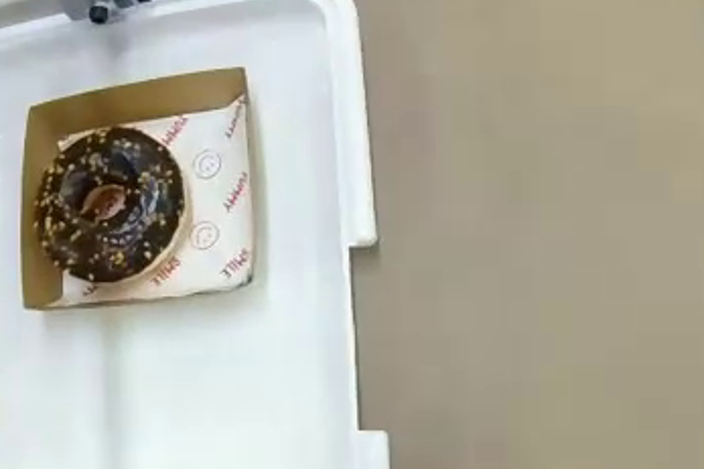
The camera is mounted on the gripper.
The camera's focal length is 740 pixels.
How wide should I open the fingers to get around the box at x=195, y=112?
[1] 39 millimetres
[2] 60 millimetres
[3] 143 millimetres
[4] 93 millimetres
=> 3
Give me the range from the camera to the box at x=195, y=112.
[1] 434 millimetres
[2] 95 millimetres
[3] 203 millimetres
[4] 926 millimetres
=> 1
